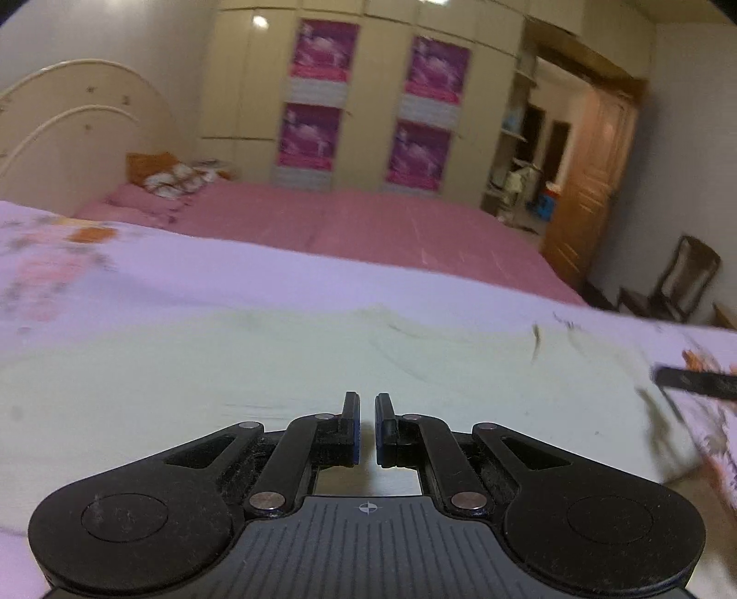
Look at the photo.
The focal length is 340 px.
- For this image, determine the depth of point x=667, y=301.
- Around 179.8 centimeters.
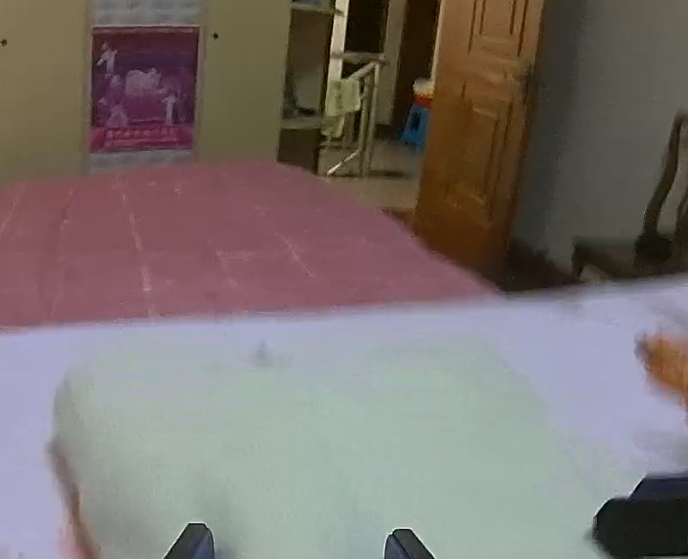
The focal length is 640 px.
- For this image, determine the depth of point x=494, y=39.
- Around 293.7 centimeters.
